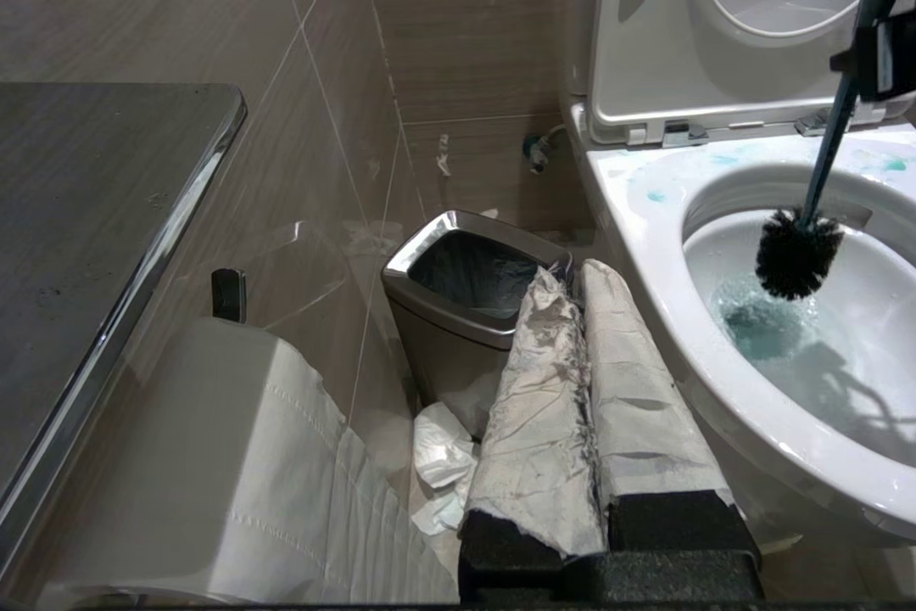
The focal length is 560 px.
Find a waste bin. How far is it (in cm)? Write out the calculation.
Location: (458, 274)
Edges: (416, 382), (500, 221)
Apparent size = sqrt((500 - 416)^2 + (382 - 221)^2) = 182 px
Physical size ≈ 27.6 cm
Distance = focal length * physical size / apparent size = 560 * 27.6 / 182 = 84.9 cm
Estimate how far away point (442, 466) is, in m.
0.847
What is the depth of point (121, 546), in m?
0.174
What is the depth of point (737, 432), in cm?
44.5
